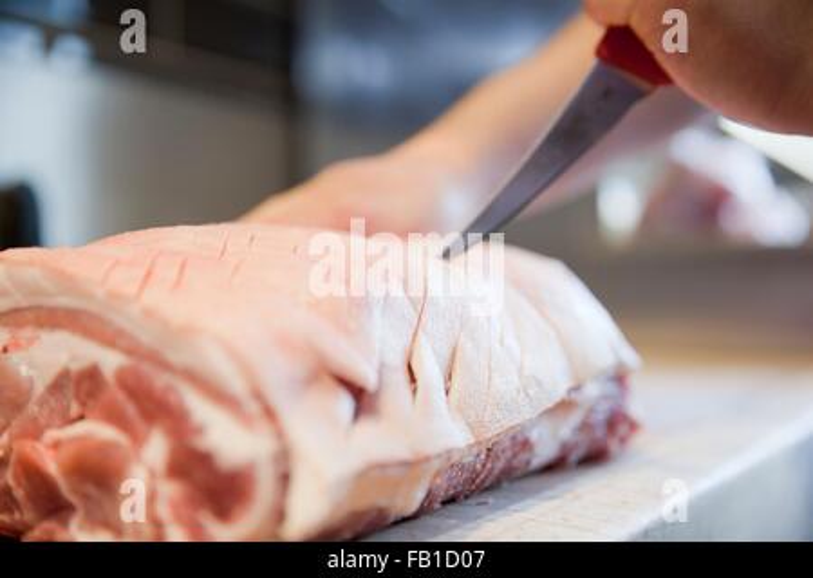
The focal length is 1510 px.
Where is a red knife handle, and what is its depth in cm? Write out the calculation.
Position in the image: (631, 56)
Endpoints: (604, 35), (671, 83)
Span in pixels = √((671 - 604)² + (83 - 35)²) = 82 px
Actual span ≈ 3.3 cm
Depth = focal length × actual span / span in pixels = 1510 × 3.3 / 82 = 60.8 cm
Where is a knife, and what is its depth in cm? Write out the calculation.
Position in the image: (573, 129)
Endpoints: (450, 257), (645, 47)
Span in pixels = √((645 - 450)² + (257 - 47)²) = 287 px
Actual span ≈ 11.6 cm
Depth = focal length × actual span / span in pixels = 1510 × 11.6 / 287 = 61.0 cm
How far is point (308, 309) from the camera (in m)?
0.485
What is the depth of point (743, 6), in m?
0.536
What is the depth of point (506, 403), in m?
0.539
